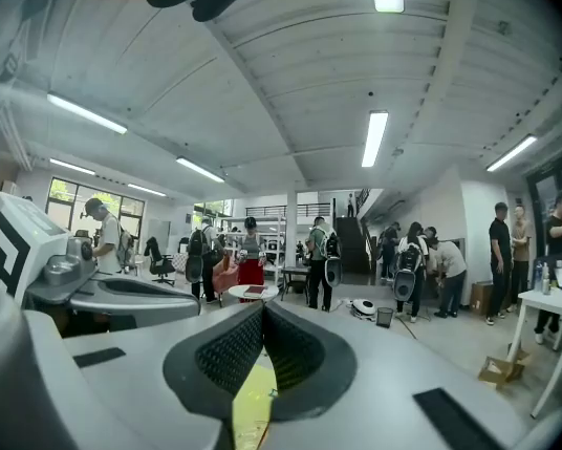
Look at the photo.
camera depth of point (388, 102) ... 5 feet
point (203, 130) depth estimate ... 8 feet
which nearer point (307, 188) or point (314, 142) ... point (314, 142)
